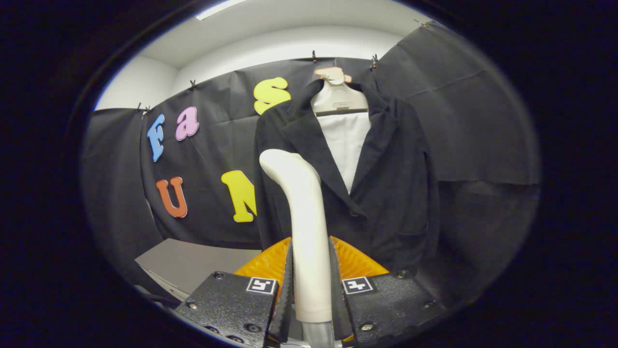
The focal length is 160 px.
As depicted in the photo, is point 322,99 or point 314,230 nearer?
point 314,230

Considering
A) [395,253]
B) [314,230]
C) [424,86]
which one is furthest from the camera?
[424,86]

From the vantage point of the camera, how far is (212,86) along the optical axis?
2.077 ft

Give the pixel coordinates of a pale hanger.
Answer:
[338, 99]

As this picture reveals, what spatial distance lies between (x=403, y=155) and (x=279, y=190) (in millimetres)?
278

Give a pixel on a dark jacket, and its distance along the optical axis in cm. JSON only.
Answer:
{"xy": [386, 183], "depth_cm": 29.2}

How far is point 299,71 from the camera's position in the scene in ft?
2.28

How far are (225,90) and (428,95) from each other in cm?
99.9

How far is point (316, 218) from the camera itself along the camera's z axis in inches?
4.87

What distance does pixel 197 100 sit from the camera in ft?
2.09

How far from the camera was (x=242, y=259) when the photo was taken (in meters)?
0.40

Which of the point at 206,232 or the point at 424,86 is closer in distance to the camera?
the point at 424,86

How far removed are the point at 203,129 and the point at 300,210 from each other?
0.87m

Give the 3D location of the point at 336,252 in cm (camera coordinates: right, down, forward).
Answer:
(1.8, 6.8, 10.7)

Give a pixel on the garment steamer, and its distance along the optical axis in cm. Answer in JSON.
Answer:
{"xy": [301, 212], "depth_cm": 12.6}

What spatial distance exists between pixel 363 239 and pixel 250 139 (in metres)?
0.68

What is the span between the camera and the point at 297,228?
119 millimetres

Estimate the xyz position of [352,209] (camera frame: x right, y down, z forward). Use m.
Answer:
(0.073, 0.071, 0.282)

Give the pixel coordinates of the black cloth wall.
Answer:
(473,135)

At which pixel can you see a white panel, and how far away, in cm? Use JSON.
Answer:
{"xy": [345, 145], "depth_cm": 30.9}

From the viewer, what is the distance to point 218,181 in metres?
0.71

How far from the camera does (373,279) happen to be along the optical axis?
0.06 m
